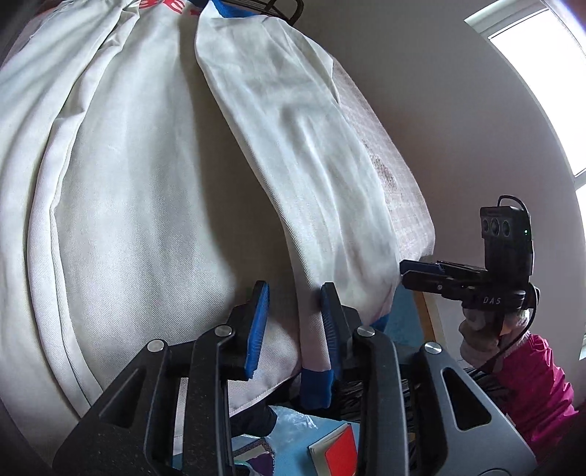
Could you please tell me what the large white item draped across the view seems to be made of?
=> It seems to be made of woven fabric.
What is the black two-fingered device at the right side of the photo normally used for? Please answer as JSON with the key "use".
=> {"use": "gripping and picking up objects"}
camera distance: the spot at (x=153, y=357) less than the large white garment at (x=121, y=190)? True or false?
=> true
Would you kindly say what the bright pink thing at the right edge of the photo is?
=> A person's sleeve
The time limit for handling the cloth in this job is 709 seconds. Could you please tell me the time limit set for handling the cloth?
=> The time limit is 709 seconds.
